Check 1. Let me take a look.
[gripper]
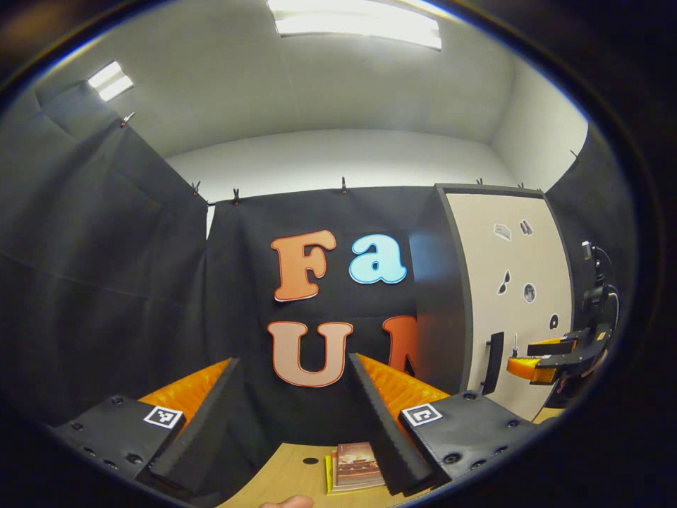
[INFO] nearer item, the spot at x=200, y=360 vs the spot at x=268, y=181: spot at x=200, y=360
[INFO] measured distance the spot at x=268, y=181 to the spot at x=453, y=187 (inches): 64.3
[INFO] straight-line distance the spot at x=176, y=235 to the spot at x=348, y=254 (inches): 26.9
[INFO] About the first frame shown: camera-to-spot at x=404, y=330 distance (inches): 28.9
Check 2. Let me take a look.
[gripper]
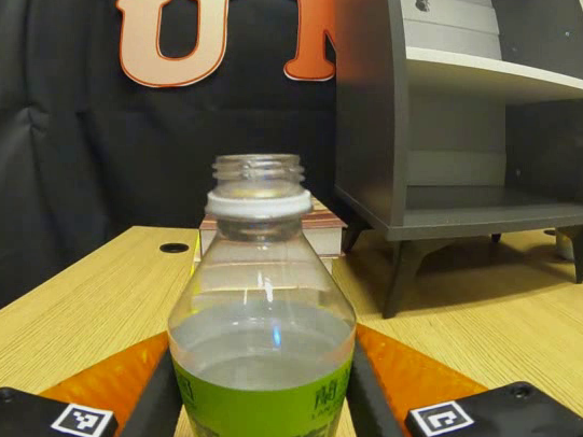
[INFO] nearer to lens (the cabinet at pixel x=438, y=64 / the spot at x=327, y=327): spot at x=327, y=327
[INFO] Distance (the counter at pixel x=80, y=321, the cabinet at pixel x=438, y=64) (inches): 20.8
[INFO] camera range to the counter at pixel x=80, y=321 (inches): 13.5
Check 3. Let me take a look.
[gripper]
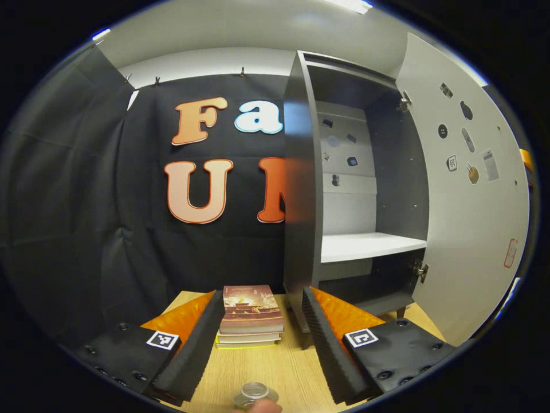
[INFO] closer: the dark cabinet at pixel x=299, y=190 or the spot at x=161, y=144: dark cabinet at pixel x=299, y=190
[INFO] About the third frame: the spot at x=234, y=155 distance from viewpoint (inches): 29.1
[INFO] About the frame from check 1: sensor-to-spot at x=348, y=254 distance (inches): 35.4
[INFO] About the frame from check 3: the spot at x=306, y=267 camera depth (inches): 14.9
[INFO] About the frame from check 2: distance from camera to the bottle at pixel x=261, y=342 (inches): 3.9
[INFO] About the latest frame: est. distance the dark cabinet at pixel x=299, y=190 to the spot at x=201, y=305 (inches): 15.6
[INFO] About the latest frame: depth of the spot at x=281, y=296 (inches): 28.5
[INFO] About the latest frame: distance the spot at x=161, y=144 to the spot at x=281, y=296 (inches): 38.6
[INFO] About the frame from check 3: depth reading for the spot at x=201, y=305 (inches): 4.3
